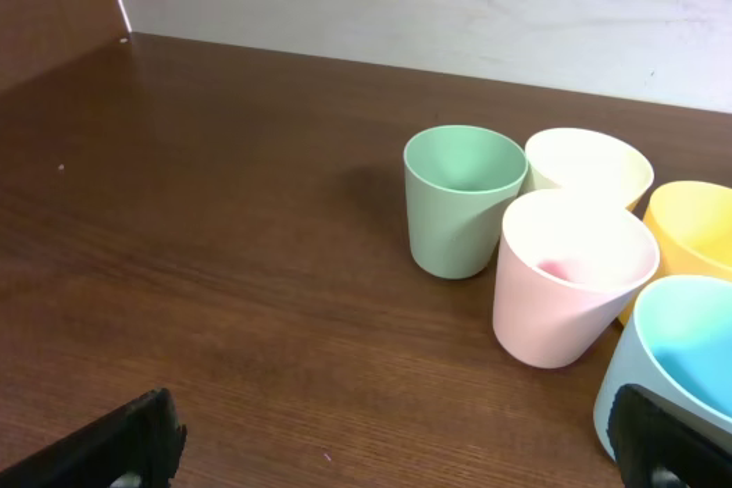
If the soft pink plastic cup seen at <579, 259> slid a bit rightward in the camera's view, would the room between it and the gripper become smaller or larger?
Larger.
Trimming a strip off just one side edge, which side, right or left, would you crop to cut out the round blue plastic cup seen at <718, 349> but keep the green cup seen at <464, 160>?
Right.
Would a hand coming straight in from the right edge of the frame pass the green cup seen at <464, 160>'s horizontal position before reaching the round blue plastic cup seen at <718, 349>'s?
No.
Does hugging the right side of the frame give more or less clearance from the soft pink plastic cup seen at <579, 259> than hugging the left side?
Less.
